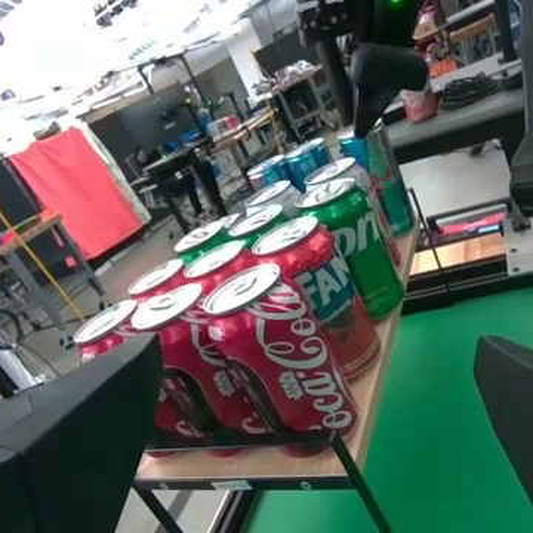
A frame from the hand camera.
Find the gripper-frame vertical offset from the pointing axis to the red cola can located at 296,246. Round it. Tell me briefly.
It's 4 cm down.
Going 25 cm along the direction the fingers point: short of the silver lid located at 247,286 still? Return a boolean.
False
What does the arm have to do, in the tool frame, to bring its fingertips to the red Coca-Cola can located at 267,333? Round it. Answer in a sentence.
Move 2 cm to the left, 7 cm down and 15 cm forward.
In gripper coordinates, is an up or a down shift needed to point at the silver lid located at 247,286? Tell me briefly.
It's down.
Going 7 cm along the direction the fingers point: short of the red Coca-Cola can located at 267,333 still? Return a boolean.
True
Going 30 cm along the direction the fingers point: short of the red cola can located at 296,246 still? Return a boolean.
False
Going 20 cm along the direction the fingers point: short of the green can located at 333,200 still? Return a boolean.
True
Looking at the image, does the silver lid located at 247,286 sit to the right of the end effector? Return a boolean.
False
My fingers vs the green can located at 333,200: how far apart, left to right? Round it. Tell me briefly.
From here, 3 cm to the right.
